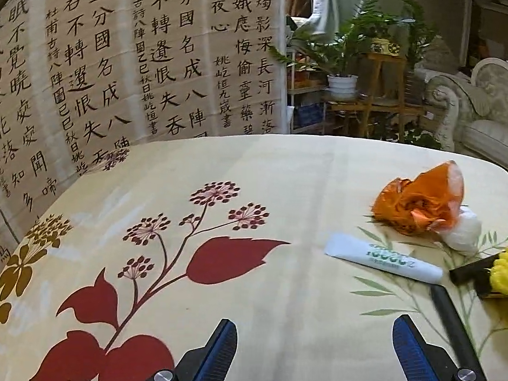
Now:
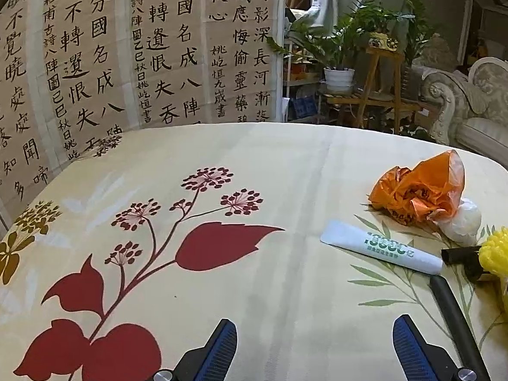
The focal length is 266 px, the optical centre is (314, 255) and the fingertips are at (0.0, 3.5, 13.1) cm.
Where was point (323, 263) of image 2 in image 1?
[327, 274]
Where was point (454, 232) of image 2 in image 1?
[455, 241]
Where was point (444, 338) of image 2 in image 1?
[443, 343]
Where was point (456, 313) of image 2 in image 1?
[456, 320]
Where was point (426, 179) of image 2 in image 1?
[426, 190]
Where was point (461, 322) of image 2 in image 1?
[460, 329]
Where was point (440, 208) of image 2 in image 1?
[440, 219]
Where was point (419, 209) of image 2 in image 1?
[419, 221]
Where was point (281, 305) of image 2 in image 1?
[286, 315]
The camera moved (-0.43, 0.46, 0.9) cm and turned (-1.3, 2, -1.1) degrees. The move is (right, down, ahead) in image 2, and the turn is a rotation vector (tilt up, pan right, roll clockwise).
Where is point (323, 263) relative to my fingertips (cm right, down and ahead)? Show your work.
Match in image 1: (327, 274)
Lens distortion: small
Without the rotation = (327, 274) rotated by (1.3, -2, 1.1) degrees = (317, 268)
Disparity in x = 317 - 323 = -6 px, too small to triangulate
Depth ~ 19.1 cm
Right of the camera = (x - centre x) * depth / focal length = (323 - 314) * 19.1 / 266 = 0.6 cm
Down from the camera = (y - centre y) * depth / focal length = (263 - 255) * 19.1 / 266 = 0.6 cm
Offset = (right, down, depth) - fingertips = (0.6, 0.6, 19.1) - (0.0, 3.5, 13.1) = (0.6, -2.9, 6.0) cm
Between the fingers? no
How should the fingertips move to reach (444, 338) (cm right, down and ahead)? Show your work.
Match in image 1: (443, 343)
Lens distortion: significant, but it mostly cancels in the depth
Without the rotation = (443, 343) rotated by (1.3, -2, 1.1) degrees = (429, 337)
Disparity in x = 429 - 444 = -15 px
Pixels from centre = 429 - 314 = 115 px
Depth = (focal length * move right - pixels from centre * move ahead) / disparity = (266 * (-0.43) - 115 * 0.9) / (-15) = (-114.38 - 103.5) / (-15) = -217.88 / (-15) = 14.5 cm
Right of the camera ~ 8.1 cm
Down from the camera ~ 5.1 cm
Offset = (right, down, depth) - fingertips = (8.1, 5.1, 14.5) - (0.0, 3.5, 13.1) = (8.1, 1.6, 1.4) cm
Between the fingers? no
